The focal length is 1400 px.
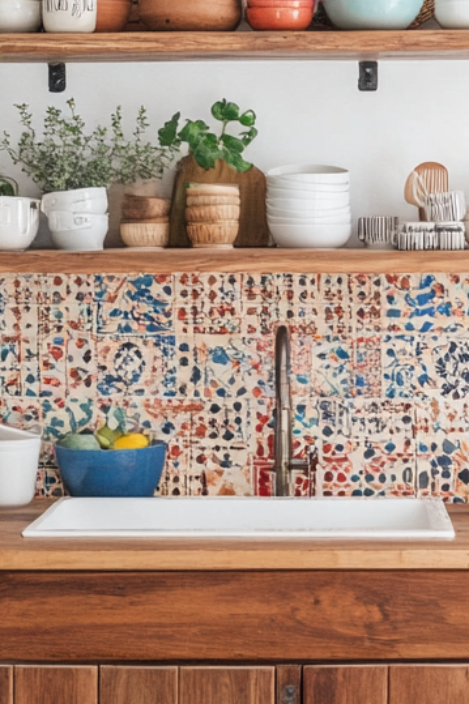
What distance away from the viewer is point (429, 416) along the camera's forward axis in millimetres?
3446

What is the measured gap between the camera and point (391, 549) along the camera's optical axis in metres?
2.86

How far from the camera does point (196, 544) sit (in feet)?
9.58

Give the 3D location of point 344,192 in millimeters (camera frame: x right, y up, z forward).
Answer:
(255, 370, 3239)

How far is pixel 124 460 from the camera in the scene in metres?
3.32

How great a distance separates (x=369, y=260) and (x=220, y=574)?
78 centimetres

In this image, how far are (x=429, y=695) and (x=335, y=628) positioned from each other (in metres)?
0.23

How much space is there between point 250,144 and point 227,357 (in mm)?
531

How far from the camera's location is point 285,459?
11.0 feet

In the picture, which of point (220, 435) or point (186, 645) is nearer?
point (186, 645)

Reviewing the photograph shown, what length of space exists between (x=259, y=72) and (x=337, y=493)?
41.7 inches

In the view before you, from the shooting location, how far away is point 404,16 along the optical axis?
3150mm

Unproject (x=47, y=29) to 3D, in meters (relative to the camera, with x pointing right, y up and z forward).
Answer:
(-0.43, 0.74, 3.22)

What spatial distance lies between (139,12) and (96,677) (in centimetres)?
154

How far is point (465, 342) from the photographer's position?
343 centimetres

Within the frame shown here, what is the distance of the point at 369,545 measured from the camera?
113 inches

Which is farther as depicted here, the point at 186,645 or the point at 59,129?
the point at 59,129

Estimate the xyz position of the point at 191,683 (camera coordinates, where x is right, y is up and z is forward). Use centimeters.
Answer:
(-9, -68, 291)

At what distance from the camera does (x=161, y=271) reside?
3.19 metres

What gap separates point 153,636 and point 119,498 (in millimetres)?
487
